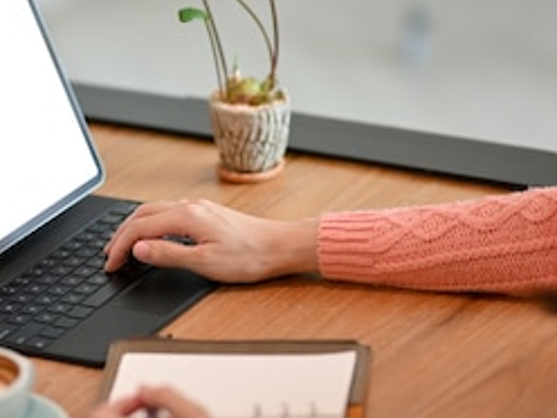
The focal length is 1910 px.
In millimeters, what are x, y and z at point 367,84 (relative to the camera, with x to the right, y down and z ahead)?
(183, -258, 3990)

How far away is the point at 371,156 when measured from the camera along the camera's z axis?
1.87 m

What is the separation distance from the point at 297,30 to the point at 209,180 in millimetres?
2449

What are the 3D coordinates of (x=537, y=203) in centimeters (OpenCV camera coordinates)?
(22, 0, 164)

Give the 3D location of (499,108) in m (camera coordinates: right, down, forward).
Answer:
(0.44, -0.20, 3.87)

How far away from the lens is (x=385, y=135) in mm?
1930

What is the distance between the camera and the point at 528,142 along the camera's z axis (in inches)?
145

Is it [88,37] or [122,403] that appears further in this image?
[88,37]

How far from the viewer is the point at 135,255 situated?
1631 mm

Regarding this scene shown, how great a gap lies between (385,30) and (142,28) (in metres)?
0.54

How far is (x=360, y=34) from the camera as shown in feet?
14.0

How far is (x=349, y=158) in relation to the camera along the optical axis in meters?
1.88

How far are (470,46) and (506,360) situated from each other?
2.76m

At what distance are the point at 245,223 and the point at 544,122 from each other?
223cm

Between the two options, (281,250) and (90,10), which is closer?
(281,250)

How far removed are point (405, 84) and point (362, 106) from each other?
0.55 ft

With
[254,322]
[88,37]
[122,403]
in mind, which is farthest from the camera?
[88,37]

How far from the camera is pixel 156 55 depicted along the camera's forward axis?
4126 mm

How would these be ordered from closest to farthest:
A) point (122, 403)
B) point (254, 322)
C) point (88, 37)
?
point (122, 403) → point (254, 322) → point (88, 37)

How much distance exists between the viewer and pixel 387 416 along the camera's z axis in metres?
1.40

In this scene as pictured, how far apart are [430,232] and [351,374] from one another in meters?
0.21

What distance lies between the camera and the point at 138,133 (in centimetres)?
197

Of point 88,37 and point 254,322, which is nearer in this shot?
point 254,322
